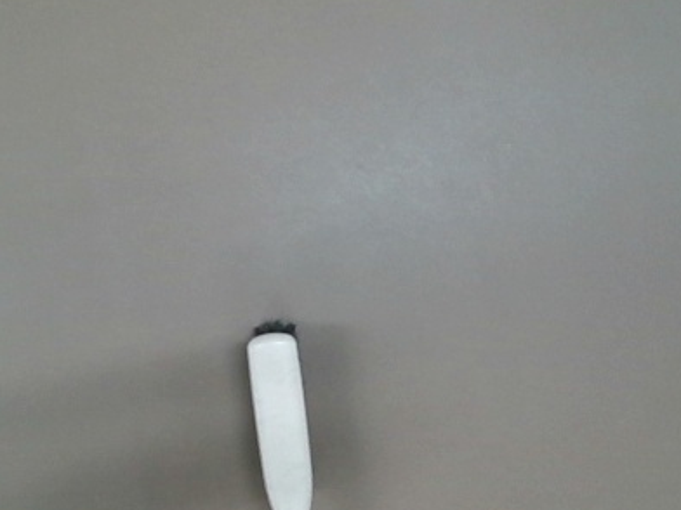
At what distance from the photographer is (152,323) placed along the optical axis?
562mm

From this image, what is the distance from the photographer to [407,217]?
56.9 centimetres

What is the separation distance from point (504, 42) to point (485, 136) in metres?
0.079

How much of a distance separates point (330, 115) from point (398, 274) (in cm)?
14.5

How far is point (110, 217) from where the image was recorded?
0.559 metres

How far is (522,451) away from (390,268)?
19.8cm

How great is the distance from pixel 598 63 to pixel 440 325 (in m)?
0.258

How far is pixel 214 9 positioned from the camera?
1.839 feet

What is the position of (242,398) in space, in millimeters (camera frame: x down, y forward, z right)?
(122, 566, -83)

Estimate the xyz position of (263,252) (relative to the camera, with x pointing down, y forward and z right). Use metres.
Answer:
(-0.002, 0.565, -0.065)

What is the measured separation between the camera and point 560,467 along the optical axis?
1.894 ft

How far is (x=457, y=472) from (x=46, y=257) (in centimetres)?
39.5

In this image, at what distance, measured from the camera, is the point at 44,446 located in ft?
1.835

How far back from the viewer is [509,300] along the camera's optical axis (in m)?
0.574

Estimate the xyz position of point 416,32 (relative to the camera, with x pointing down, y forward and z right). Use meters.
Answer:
(-0.185, 0.567, 0.063)

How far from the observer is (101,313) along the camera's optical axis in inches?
22.05

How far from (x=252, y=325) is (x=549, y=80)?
32.4cm

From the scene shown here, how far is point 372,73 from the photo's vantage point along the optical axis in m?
0.566
